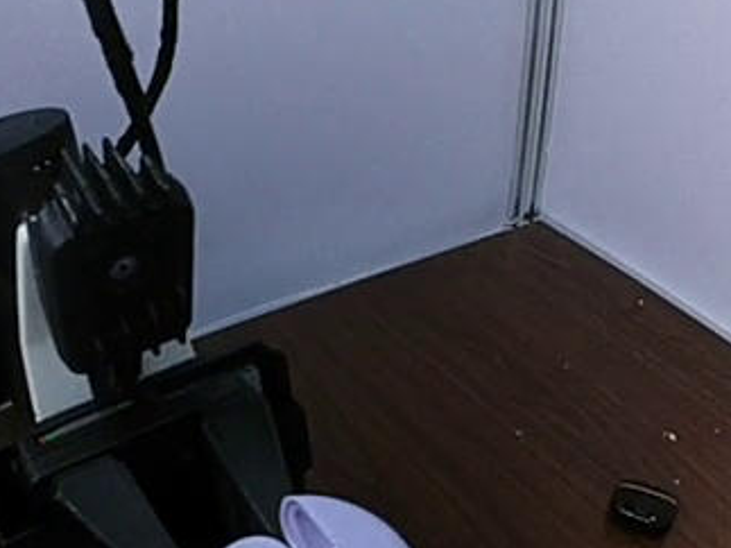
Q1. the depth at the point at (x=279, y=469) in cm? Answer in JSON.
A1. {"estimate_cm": 19.2}

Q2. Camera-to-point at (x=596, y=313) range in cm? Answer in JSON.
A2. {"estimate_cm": 80.1}

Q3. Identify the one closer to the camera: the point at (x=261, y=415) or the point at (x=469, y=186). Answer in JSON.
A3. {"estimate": "point at (x=261, y=415)"}

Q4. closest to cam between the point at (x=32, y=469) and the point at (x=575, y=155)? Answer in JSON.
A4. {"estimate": "point at (x=32, y=469)"}

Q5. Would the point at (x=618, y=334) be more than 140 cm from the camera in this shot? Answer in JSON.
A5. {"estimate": false}

